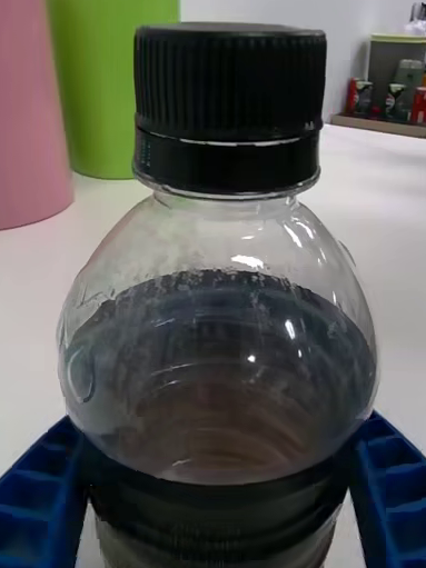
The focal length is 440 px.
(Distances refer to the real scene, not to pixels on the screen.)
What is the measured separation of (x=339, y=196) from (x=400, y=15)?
164.2 centimetres

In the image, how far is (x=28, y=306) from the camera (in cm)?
32.0

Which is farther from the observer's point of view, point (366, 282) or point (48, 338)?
point (366, 282)

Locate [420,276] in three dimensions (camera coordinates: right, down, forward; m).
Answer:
(0.169, -0.006, 0.350)

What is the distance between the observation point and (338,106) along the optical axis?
1.464 m

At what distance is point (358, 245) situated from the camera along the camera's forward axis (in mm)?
394

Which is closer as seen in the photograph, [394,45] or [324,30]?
[324,30]

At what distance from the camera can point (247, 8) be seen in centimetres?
87.1

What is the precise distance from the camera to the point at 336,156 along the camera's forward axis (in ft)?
2.134

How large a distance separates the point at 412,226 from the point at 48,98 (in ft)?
1.239

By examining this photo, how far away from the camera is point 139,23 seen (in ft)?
1.521

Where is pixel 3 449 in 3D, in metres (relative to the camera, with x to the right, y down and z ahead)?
(-0.102, 0.081, 0.216)

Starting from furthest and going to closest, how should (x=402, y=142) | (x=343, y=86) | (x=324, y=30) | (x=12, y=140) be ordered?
(x=343, y=86)
(x=324, y=30)
(x=402, y=142)
(x=12, y=140)

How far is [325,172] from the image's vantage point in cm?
58.1

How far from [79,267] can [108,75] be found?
24.8cm

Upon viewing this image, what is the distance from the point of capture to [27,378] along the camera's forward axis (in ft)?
0.846

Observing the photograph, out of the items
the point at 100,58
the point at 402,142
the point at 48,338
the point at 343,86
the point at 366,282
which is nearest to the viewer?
the point at 48,338

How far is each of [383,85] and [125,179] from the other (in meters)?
1.315

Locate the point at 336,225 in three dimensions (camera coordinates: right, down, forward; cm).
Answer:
(12.4, -5.9, 43.3)

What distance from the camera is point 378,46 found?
4.835 ft

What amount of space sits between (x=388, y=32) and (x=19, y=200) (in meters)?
1.733

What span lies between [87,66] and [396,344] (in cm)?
43.0
